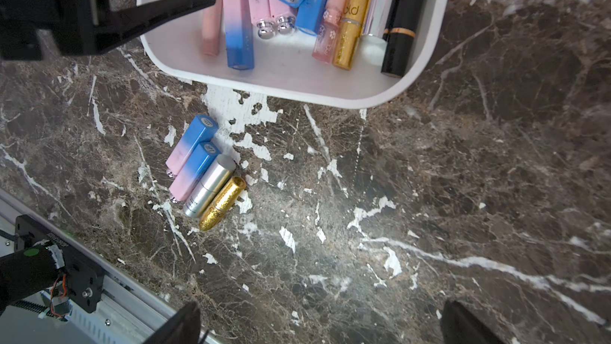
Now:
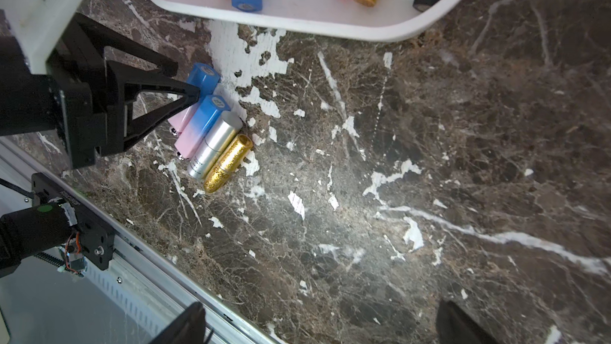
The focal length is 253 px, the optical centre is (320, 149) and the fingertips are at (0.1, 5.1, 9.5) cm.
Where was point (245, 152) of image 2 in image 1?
[239, 192]
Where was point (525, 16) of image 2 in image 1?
[468, 81]
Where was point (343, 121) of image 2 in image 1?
[327, 164]
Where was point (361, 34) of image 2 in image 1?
[343, 103]
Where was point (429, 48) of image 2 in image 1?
[396, 104]
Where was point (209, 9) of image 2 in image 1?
[210, 78]
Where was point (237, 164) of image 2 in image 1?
[231, 203]
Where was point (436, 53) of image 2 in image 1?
[402, 108]
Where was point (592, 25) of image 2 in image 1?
[517, 90]
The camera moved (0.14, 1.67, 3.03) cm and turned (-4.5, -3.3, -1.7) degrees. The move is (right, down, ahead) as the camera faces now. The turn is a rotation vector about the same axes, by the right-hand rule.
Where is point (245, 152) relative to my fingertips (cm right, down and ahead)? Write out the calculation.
Same point in image 1: (239, 192)
Lens distortion: small, but non-square pixels can throw off triangulation
Depth ≈ 24.7 cm
Right of the camera = (x - centre x) · depth / focal length = (245 - 320) · 24.7 / 253 = -7.3 cm
Down from the camera = (y - centre y) · depth / focal length = (152 - 149) · 24.7 / 253 = 0.3 cm
From the fingertips = (right, down, depth) - fingertips = (-7.3, 0.3, 24.7) - (0.1, 5.1, 9.5) = (-7.4, -4.8, 15.2) cm
Between the fingers? no
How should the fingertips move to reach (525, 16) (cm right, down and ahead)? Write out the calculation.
Same point in image 1: (468, 81)
Lens distortion: small
Without the rotation = (468, 81) rotated by (4.5, 3.3, 1.7) degrees = (495, 61)
Shift in y = 61 - 16 = 45 px
Pixels from centre = 61 - 149 = -88 px
Depth = (focal length · move down - pixels from centre · move ahead) / shift = (253 · 1.67 - (-88) · 3.03) / 45 = (422.51 - (-266.64)) / 45 = 689.15 / 45 = 15.3 cm
Right of the camera ≈ 12.4 cm
Down from the camera ≈ -7.5 cm
From the fingertips = (right, down, depth) - fingertips = (12.4, -7.5, 15.3) - (0.1, 5.1, 9.5) = (12.3, -12.6, 5.8) cm
Between the fingers? no
